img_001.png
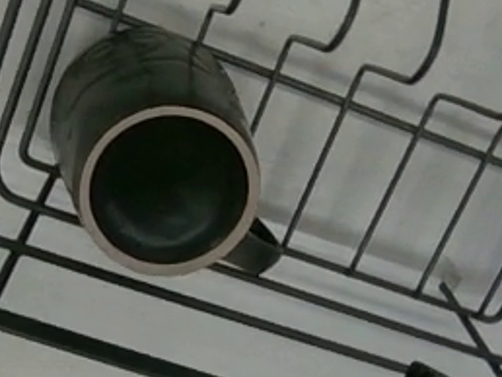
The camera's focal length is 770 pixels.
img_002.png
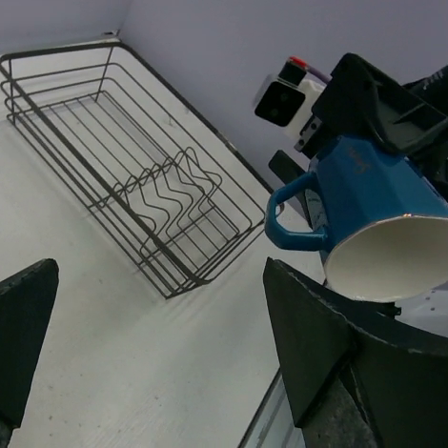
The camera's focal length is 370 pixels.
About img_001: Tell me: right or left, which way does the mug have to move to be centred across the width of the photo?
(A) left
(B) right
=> (B)
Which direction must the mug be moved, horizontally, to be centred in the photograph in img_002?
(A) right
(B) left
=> (B)
